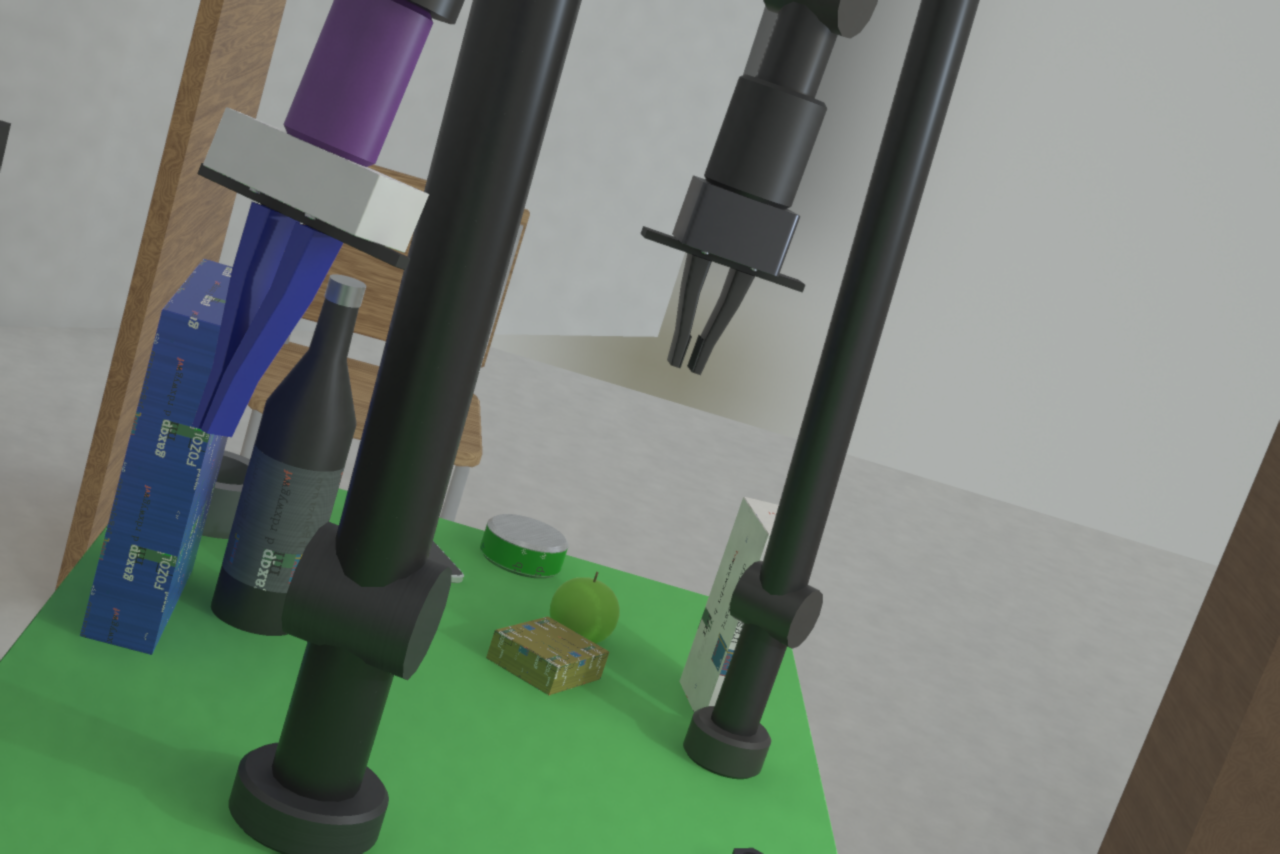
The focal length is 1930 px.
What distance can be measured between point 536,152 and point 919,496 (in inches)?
196.72

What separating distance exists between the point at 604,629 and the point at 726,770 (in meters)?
0.216

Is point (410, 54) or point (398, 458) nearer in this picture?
point (410, 54)

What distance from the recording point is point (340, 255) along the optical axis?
12.423 feet

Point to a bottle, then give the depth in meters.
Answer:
[292,471], 1.555 meters

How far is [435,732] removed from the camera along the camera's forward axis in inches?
60.05

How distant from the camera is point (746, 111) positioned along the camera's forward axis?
1.243m

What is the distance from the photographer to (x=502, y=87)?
44.50 inches

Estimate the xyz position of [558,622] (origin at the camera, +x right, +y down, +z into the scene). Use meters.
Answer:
(-0.074, 0.177, 1.744)

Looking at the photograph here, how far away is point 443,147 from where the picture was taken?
1.158 metres

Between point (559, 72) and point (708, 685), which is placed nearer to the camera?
point (559, 72)

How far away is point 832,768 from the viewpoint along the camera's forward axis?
3.852 metres

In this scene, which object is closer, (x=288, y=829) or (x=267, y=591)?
(x=288, y=829)

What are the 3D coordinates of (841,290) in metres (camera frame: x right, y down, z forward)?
(0.156, -0.106, 1.492)

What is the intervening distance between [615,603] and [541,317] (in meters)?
4.756

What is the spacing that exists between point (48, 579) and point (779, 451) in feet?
9.603

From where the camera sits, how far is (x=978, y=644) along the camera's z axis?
486.4cm

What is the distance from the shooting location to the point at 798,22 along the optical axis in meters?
1.237
